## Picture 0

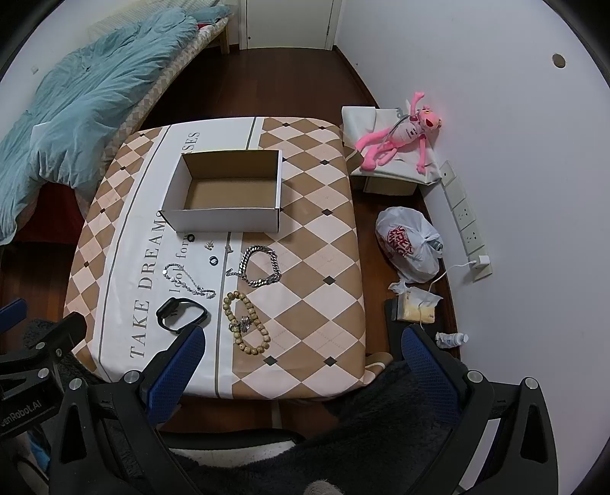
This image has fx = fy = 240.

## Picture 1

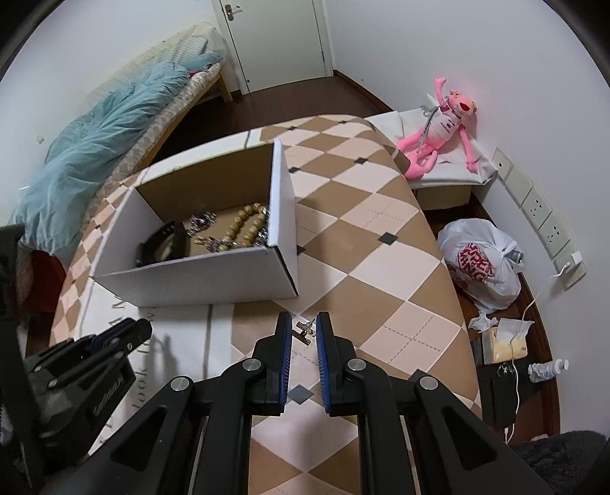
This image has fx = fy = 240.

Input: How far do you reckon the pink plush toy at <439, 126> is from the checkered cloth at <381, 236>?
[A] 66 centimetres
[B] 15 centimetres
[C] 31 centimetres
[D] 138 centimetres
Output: A
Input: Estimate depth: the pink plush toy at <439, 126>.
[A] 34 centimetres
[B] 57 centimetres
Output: B
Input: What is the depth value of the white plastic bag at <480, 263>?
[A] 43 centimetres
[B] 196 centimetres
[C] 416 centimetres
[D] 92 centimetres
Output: A
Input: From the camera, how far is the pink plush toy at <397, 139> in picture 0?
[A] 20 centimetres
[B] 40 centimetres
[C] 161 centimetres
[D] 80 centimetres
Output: D
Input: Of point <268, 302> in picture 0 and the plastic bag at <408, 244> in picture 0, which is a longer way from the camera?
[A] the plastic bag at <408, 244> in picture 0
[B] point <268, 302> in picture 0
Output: A
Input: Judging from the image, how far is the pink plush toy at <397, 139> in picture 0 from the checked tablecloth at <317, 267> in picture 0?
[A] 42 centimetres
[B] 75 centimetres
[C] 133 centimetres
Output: B
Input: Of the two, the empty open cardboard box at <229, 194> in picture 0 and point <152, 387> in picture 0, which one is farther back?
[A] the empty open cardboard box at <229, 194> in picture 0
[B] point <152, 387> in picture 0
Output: A
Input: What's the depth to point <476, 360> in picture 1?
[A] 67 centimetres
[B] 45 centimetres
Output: B
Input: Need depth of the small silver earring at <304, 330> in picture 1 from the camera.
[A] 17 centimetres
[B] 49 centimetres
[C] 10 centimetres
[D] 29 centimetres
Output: A
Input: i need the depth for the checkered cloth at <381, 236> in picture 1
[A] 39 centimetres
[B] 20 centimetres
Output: B
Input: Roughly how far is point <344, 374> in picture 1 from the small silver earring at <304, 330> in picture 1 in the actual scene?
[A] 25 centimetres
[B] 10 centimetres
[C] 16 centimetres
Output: B
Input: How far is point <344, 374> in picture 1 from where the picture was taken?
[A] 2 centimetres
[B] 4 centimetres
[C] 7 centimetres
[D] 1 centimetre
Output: C
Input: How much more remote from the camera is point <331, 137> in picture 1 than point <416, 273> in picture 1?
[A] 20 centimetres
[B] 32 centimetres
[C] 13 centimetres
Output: C
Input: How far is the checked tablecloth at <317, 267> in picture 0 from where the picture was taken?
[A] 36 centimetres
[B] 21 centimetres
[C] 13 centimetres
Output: A
